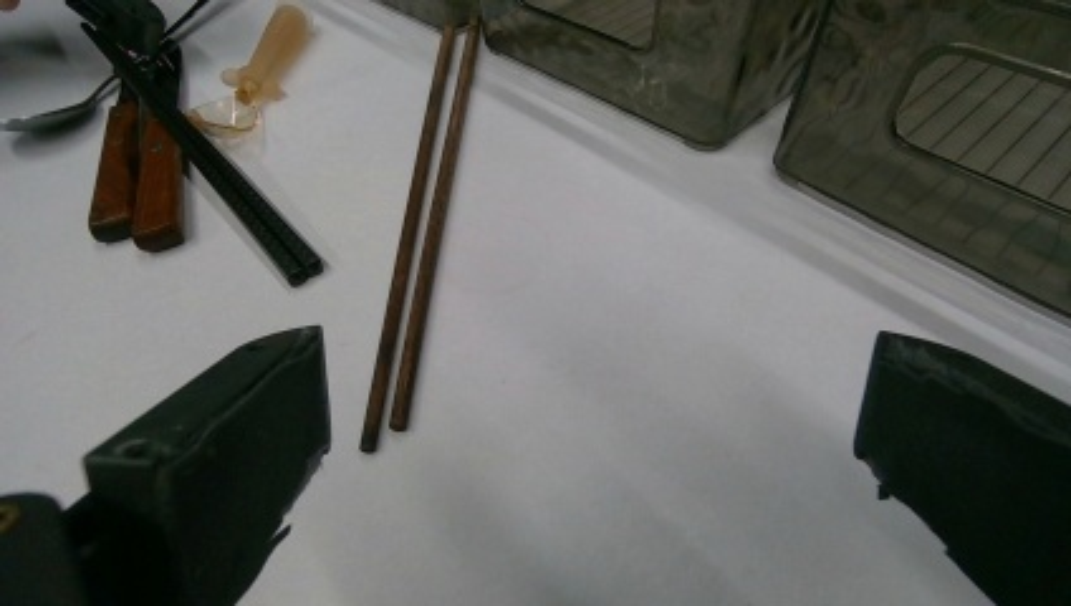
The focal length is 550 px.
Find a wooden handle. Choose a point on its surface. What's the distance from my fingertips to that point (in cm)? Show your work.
Where the fingertips would meet: at (578, 334), depth ≈ 11.2 cm
Wooden handle: at (157, 228), depth ≈ 20.5 cm
Forward = object depth − fingertip depth = 20.5 − 11.2 = 9.3 cm
Right of the fingertips ≈ -15.0 cm
Down from the fingertips ≈ -3.4 cm
Distance = √(forward² + right² + down²) = √(9.3² + (-15.0)² + (-3.4)²) = 18.0 cm
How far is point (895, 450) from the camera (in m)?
0.080
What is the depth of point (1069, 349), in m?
0.152
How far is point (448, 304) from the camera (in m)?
0.182
